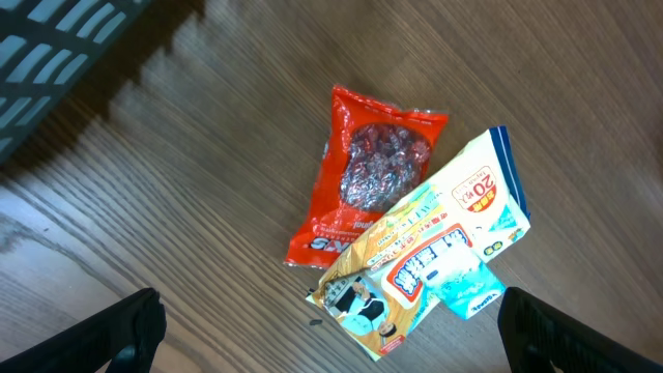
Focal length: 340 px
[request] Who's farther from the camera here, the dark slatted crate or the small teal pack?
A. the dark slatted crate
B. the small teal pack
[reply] B
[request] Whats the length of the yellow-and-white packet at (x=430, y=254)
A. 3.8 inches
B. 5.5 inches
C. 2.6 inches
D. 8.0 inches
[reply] D
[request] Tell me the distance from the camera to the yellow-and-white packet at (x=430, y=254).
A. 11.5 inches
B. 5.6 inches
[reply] A
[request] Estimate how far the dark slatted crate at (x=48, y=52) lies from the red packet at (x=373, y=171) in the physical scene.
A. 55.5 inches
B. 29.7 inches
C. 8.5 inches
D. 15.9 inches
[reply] C
